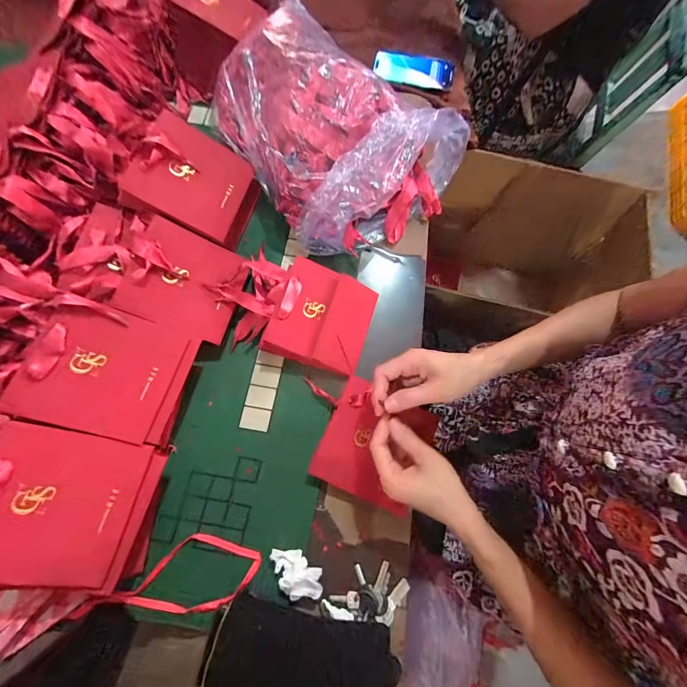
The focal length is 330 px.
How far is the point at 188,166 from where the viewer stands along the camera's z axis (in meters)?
0.461

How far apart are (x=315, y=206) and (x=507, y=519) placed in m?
0.487

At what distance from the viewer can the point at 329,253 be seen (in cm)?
51.8

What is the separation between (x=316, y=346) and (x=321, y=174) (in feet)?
0.807

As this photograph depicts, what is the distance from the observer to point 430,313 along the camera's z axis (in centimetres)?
60.7

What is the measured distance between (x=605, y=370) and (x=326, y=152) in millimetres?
432

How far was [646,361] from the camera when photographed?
25.8 centimetres

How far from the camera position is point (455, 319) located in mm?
613

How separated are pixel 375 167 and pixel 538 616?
54.2 centimetres

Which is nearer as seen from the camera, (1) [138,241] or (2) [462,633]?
(1) [138,241]

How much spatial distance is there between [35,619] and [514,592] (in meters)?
0.514

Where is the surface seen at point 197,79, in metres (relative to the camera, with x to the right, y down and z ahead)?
(-0.275, -0.498, 0.614)

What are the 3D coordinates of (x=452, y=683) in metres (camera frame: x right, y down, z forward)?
(0.211, 0.658, 0.631)

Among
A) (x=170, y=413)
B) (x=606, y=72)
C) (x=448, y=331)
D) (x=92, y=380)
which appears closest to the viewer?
(x=92, y=380)

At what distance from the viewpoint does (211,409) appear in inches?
17.81

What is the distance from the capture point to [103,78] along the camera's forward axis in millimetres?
508

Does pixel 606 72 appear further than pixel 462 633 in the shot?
Yes

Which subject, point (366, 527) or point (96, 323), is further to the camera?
point (366, 527)

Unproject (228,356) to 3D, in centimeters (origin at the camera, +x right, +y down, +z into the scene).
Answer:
(-16.6, 1.8, 47.2)

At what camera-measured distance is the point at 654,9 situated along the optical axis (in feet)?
2.162

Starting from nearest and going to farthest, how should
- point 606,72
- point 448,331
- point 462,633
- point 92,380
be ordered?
point 92,380, point 448,331, point 462,633, point 606,72

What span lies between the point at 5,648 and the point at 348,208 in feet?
2.111

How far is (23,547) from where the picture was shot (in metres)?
0.311
